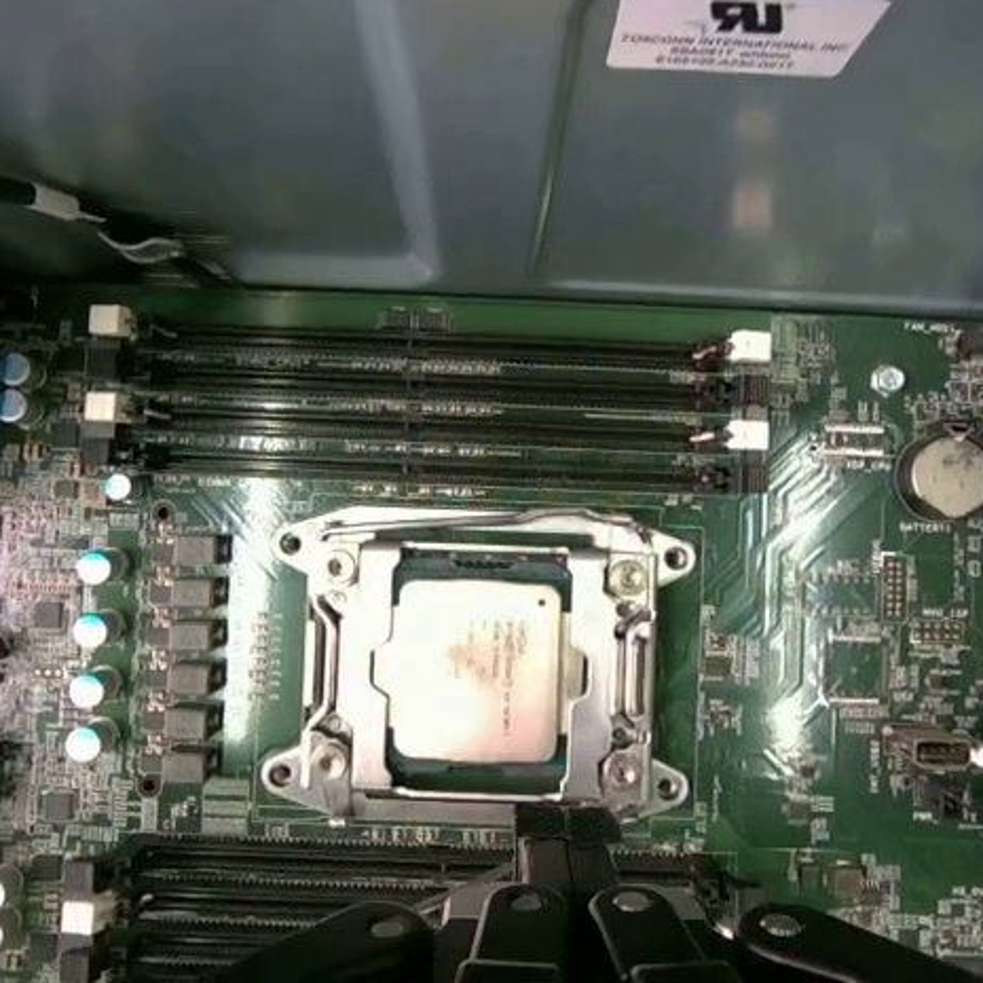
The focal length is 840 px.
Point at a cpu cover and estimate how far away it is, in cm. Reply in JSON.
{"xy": [626, 669], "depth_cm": 19.9}
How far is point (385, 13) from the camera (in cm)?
9.9
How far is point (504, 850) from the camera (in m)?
0.20
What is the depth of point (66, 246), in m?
0.19
